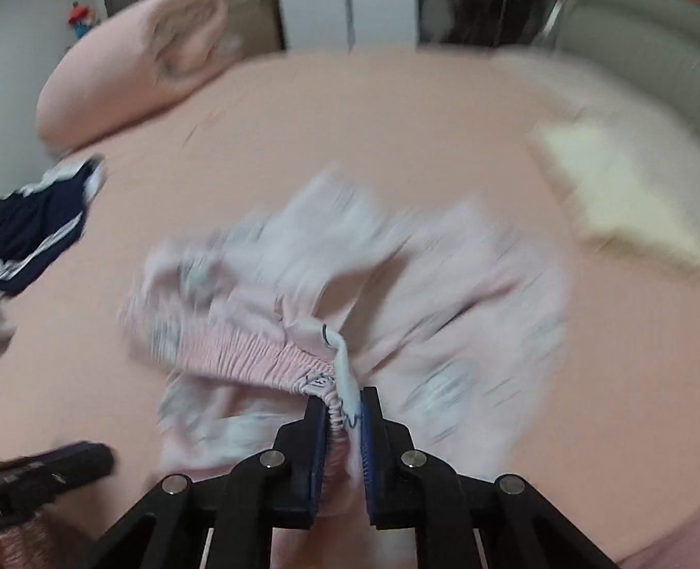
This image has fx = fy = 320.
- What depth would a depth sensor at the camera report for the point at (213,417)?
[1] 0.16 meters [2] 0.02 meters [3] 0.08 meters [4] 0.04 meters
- 1
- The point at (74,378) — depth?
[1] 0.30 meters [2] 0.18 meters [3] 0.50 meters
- 2
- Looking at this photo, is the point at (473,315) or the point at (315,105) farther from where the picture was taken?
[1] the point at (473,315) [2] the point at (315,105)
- 2
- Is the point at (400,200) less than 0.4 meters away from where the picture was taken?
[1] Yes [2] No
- 1
